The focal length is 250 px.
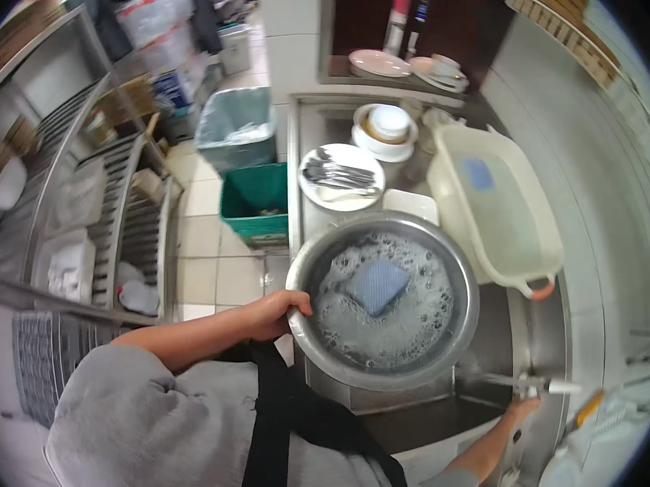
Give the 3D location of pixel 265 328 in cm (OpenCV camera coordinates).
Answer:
(-8.3, 12.0, 33.3)

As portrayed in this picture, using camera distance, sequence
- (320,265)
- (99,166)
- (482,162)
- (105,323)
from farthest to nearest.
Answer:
(99,166), (105,323), (482,162), (320,265)

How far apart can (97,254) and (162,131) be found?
111.3cm

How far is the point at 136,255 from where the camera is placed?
43.29 inches

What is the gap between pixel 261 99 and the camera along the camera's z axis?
1.18 meters

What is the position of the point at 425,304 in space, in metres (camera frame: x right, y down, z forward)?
(0.175, 0.104, 0.397)

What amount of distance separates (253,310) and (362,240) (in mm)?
237

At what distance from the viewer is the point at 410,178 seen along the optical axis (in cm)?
88.4

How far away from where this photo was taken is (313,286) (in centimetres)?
42.9

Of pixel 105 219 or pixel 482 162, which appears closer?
pixel 482 162

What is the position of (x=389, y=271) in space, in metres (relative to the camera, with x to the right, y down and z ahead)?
(0.115, 0.048, 0.431)

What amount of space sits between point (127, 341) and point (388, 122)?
2.488 ft

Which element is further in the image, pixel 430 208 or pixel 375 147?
pixel 375 147

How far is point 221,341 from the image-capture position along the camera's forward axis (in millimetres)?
310

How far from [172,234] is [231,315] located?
1451 millimetres

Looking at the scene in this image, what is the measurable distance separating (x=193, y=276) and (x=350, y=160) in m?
1.22

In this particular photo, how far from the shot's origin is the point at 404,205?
24.33 inches

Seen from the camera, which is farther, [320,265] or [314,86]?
[314,86]

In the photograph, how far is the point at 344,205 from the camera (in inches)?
24.60

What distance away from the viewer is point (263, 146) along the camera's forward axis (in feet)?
3.28

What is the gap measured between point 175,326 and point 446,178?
61.1cm

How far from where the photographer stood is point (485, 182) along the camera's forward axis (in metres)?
0.56

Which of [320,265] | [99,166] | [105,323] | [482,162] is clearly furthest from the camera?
[99,166]
